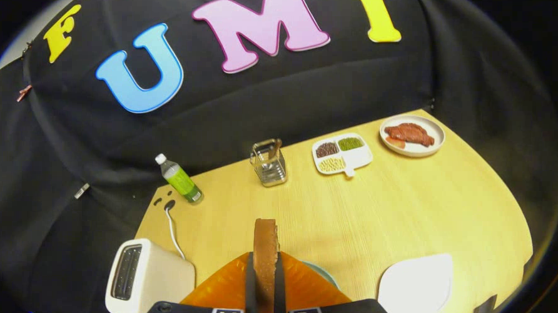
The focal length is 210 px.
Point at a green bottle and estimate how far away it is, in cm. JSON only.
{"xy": [181, 180], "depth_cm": 57.4}
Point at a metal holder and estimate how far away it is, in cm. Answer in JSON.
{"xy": [269, 163], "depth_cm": 52.6}
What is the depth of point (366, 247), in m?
0.333
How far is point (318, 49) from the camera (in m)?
0.481
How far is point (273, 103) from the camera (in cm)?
61.0
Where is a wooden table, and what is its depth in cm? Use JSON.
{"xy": [425, 215], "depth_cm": 31.1}
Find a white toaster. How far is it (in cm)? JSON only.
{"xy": [140, 278], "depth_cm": 24.7}
